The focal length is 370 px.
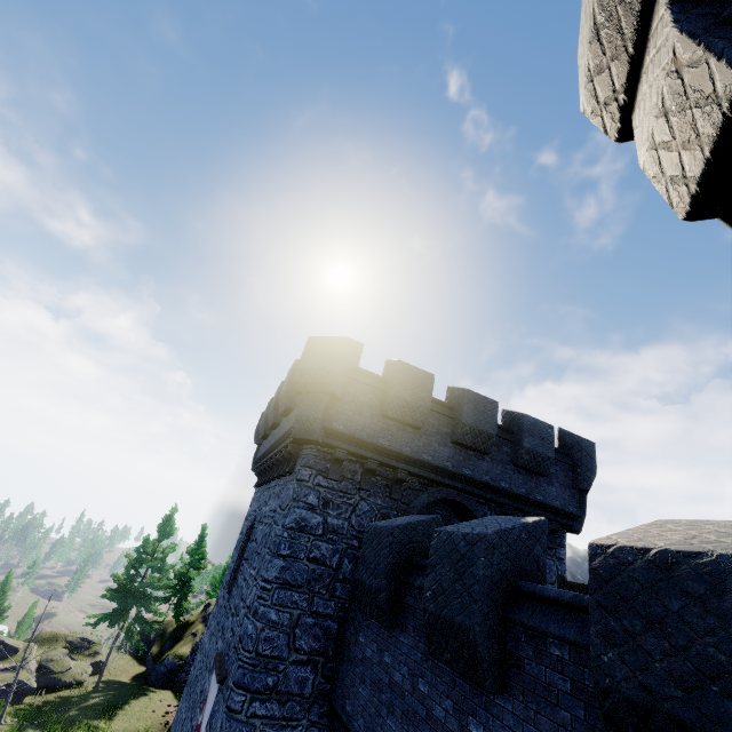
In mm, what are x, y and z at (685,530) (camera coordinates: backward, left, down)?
(-3684, -3217, 1652)

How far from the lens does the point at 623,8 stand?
2.69m

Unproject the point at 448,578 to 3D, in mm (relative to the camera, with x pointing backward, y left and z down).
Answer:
(-5562, -1260, 3225)

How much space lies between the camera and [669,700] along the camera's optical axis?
280 centimetres

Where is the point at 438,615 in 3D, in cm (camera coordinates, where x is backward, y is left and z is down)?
(-549, -109, 375)

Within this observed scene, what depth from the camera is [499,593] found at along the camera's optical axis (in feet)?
16.6

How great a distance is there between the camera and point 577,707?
3.83 m

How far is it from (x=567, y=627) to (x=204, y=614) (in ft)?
142

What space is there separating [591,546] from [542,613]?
1.45 meters

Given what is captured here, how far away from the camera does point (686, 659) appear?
2.80 m

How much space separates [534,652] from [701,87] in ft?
18.3

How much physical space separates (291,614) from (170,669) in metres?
31.3

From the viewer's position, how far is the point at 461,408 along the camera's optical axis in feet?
39.0

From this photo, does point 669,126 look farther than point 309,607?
No

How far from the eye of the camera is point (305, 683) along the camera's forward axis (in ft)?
27.9

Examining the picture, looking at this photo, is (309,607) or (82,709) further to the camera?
(82,709)

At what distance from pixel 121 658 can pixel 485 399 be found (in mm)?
43152

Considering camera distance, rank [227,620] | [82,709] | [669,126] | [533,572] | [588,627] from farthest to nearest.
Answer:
[82,709] > [227,620] > [533,572] > [588,627] > [669,126]

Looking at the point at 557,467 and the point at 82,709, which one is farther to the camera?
the point at 82,709

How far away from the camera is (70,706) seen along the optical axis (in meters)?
23.0

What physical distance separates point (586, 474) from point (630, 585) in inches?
449

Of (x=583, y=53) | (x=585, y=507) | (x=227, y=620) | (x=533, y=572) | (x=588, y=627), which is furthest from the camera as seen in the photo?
(x=585, y=507)

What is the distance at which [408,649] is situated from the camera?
660cm
